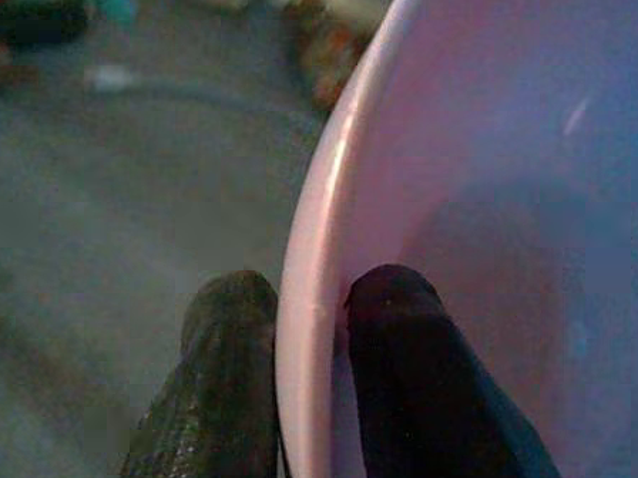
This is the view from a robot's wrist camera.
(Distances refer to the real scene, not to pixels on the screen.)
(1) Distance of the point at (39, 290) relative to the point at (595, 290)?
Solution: ~158 mm.
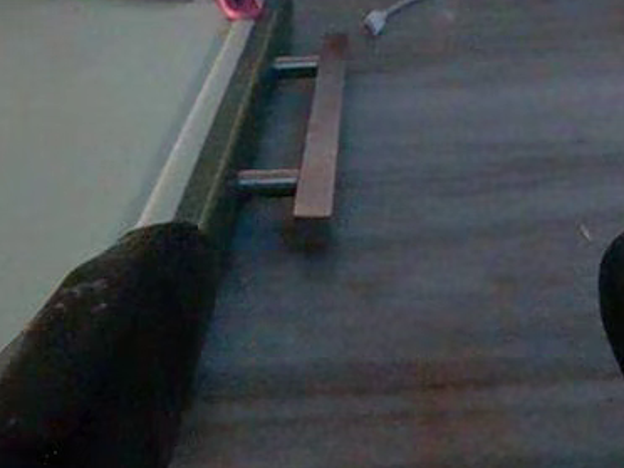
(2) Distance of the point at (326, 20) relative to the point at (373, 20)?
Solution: ~27 mm.
